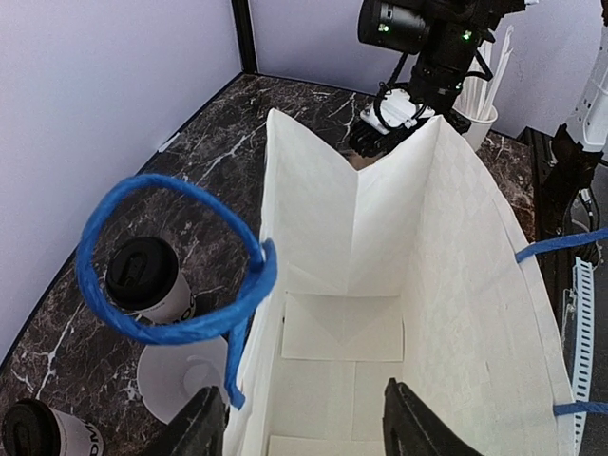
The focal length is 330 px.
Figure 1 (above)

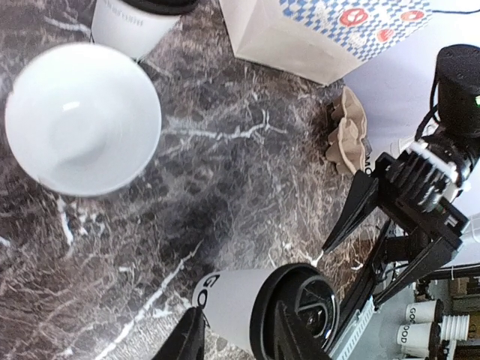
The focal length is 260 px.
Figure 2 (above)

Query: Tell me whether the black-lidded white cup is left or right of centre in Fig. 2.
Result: left
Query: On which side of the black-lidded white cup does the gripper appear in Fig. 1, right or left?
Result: right
